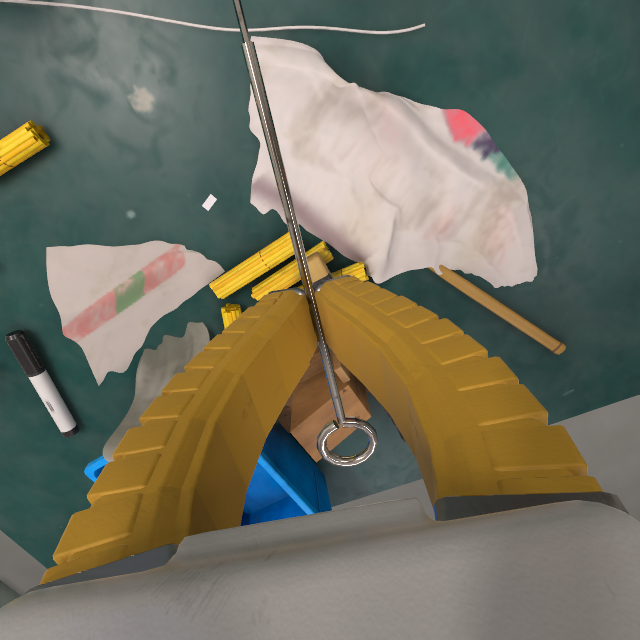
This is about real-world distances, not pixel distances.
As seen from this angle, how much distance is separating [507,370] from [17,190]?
0.43m

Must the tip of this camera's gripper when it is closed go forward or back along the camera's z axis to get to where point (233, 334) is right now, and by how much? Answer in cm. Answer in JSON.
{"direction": "back", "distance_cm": 3.7}

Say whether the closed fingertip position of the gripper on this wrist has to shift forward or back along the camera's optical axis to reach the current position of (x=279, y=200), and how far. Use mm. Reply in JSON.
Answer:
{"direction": "forward", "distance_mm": 184}

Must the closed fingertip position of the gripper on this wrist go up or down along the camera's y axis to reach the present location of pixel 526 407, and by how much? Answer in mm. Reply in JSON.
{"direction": "down", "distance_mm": 19}

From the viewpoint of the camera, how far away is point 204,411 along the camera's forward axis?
3.82 inches

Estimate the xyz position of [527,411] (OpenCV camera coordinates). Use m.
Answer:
(0.039, 0.017, 0.071)

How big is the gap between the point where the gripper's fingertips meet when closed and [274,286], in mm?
207

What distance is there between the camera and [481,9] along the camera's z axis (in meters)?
0.30

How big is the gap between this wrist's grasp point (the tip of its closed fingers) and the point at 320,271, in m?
0.18

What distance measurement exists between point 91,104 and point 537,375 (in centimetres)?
52.3

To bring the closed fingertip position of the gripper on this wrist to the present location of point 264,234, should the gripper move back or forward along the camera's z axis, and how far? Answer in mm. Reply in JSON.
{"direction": "forward", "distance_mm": 197}

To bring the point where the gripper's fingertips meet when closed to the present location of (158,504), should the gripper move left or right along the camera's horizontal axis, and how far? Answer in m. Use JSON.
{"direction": "left", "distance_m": 0.029}

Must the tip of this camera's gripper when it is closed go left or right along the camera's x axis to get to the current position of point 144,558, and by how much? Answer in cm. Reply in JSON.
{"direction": "left", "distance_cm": 2.6}

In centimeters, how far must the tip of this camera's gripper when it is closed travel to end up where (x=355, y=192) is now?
21.7

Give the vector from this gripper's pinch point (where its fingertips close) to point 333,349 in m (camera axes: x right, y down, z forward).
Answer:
(0.007, 0.015, -0.010)

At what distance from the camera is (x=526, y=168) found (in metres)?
0.35

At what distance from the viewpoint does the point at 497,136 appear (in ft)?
1.10

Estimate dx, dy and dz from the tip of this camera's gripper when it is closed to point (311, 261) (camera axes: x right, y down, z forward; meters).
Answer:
(-0.006, -0.049, 0.168)

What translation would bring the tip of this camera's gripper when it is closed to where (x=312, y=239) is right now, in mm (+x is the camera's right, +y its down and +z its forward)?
(-6, -76, 201)

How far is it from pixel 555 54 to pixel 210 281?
1.175 ft
